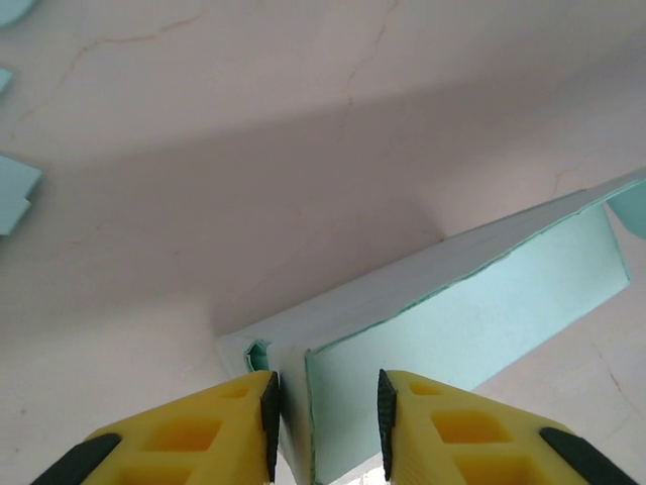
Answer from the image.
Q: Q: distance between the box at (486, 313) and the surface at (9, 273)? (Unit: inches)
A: 8.6
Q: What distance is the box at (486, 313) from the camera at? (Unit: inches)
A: 5.4
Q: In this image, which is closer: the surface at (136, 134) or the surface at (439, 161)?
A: surface at (136, 134)
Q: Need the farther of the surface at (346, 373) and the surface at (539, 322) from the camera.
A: surface at (539, 322)
